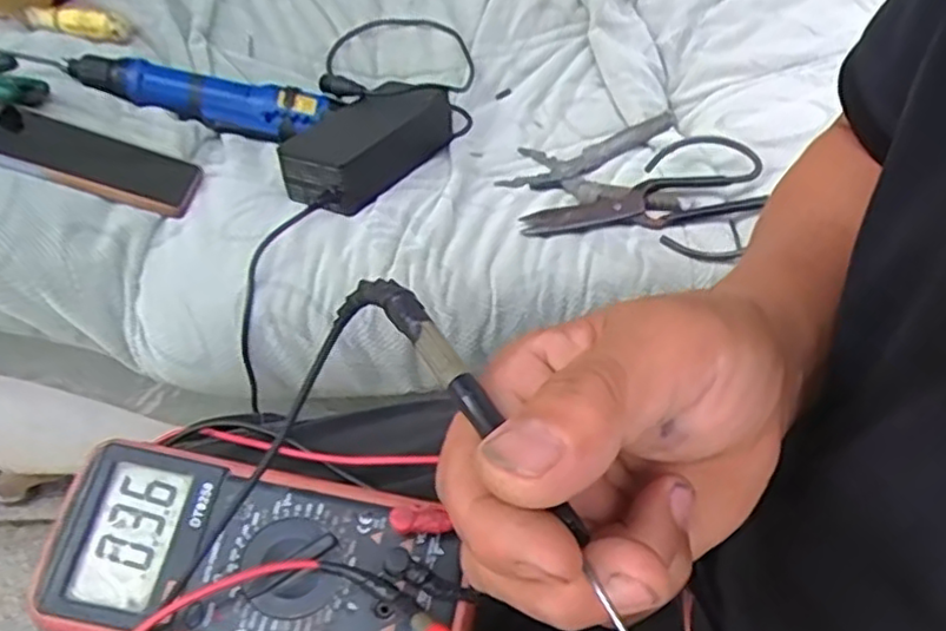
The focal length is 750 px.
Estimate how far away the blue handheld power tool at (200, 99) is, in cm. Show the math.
Edge pixels: (66, 69), (322, 118)
True span across the view ≈ 24.4 cm
Apparent span = √((322 - 66)² + (118 - 69)²) = 261 px
Distance from the camera = focal length · true span / apparent span = 750 · 24.4 / 261 = 70.1 cm
